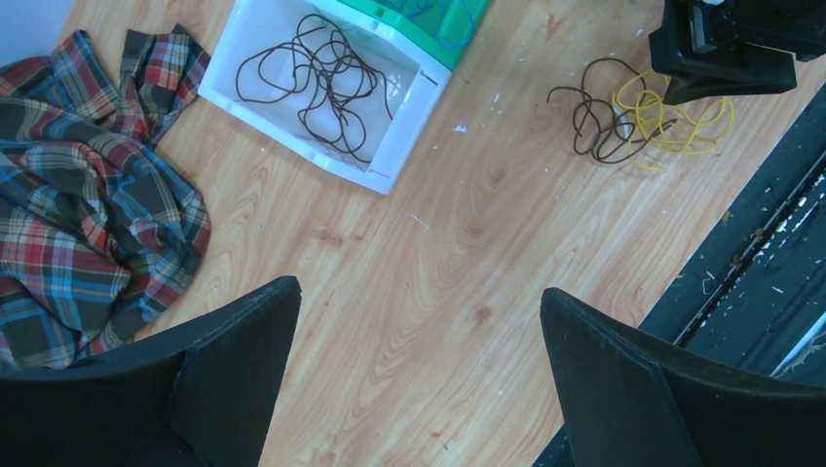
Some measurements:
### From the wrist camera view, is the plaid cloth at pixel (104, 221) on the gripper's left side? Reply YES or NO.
YES.

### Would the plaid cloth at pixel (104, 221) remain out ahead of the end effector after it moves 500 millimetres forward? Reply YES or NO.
NO.

